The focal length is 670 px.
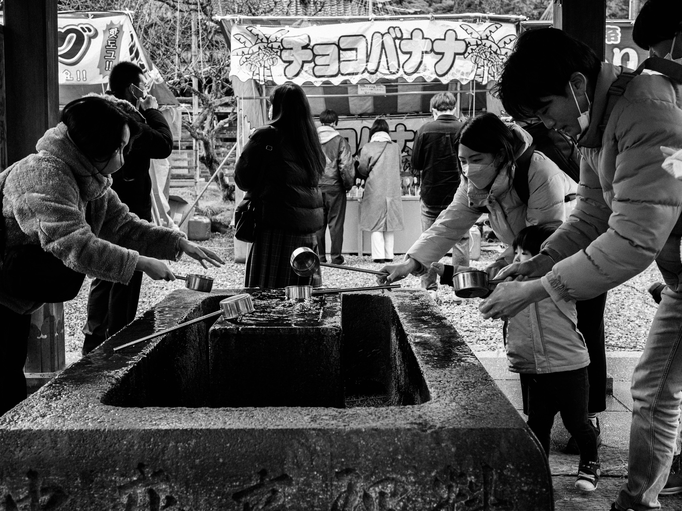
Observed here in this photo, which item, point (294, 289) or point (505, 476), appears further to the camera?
point (294, 289)

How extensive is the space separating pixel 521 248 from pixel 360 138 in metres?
9.18

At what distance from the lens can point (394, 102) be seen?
12.0m

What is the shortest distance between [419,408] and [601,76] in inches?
46.2

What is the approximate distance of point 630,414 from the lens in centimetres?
384

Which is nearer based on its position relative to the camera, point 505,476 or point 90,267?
point 505,476

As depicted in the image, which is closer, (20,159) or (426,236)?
(426,236)

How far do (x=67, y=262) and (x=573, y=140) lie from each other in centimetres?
185

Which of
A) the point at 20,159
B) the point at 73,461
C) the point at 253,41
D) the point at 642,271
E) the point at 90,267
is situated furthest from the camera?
the point at 253,41

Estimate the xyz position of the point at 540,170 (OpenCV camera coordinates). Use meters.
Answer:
(0.90, -0.38, 3.03)

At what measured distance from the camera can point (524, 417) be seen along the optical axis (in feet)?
11.9

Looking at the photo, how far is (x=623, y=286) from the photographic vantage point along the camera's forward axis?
330 inches

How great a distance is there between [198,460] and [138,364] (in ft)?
2.31

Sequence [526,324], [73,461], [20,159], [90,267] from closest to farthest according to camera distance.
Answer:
[73,461]
[90,267]
[526,324]
[20,159]

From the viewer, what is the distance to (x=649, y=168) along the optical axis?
6.09 feet

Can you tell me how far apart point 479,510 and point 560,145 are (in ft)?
8.86

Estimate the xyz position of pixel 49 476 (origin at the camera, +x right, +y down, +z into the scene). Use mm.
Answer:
(-642, 488, 1451)

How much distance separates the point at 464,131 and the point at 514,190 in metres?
0.37

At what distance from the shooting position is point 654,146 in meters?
1.87

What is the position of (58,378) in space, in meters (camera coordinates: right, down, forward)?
(-0.81, 0.35, 1.89)

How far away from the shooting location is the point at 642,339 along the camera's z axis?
5.89m

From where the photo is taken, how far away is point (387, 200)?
9455 millimetres

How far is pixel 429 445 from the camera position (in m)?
1.49
